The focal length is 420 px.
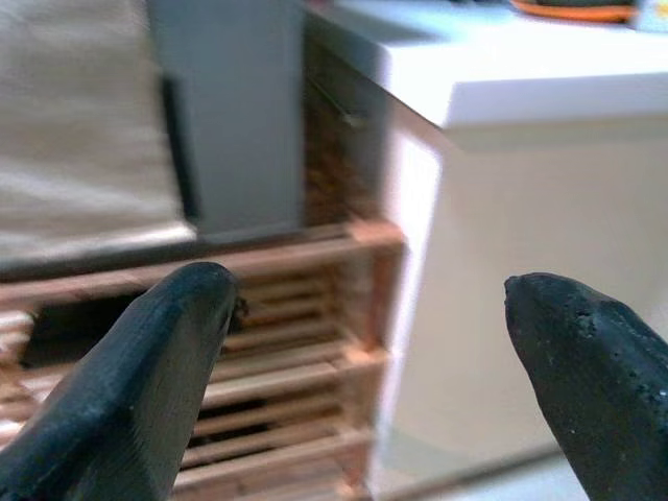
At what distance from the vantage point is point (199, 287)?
0.082 m

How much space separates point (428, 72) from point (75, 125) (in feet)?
0.857

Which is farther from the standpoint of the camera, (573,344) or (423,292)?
(423,292)

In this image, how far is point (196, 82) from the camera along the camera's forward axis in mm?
302

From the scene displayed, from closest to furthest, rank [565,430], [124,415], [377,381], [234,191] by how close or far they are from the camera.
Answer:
[124,415], [565,430], [234,191], [377,381]

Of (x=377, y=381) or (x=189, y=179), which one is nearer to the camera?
(x=189, y=179)

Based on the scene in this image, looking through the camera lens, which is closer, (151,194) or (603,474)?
(603,474)

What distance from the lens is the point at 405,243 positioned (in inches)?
17.15

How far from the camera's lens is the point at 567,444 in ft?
0.260

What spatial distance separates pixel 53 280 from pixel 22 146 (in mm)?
119

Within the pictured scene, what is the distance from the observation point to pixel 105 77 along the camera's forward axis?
280 mm

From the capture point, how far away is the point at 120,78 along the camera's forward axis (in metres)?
0.284

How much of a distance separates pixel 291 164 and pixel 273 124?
0.041 metres

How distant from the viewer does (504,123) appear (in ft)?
1.137

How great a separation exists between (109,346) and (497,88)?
32.5 cm

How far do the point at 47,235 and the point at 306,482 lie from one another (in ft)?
2.189

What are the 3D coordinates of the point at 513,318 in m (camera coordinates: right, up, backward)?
(0.042, -0.017, -0.098)

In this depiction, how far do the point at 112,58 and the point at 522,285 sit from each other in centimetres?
29.3

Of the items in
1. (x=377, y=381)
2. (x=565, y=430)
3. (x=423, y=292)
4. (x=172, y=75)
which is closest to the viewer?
(x=565, y=430)

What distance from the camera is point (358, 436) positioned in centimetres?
67.4

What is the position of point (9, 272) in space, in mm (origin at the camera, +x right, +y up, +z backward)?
(-264, -22, -342)

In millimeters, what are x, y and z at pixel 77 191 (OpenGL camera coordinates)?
(-194, 41, -319)

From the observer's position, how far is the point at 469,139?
0.353 meters
